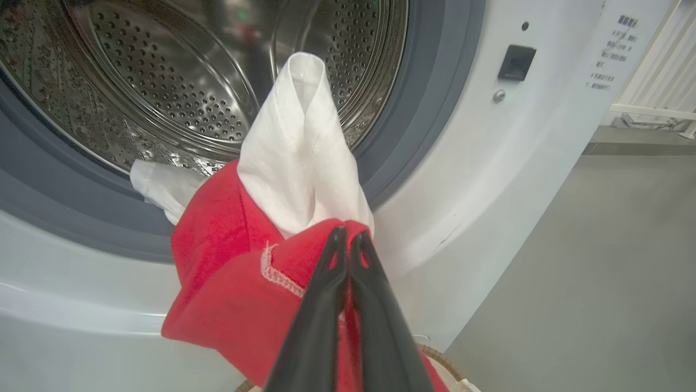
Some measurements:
[request] From the camera, how far is the surface at (301, 95)?
[reply] 14.0 centimeters
[request] What is the distance between the camera and the surface at (106, 242)?
[reply] 18.3 centimeters
[request] What's the as-the-crow-flies distance from the surface at (155, 203) to the surface at (106, 242)?
[reply] 4.1 centimeters
[request] From the camera, how far is the surface at (519, 62)?
[reply] 16.2 centimeters
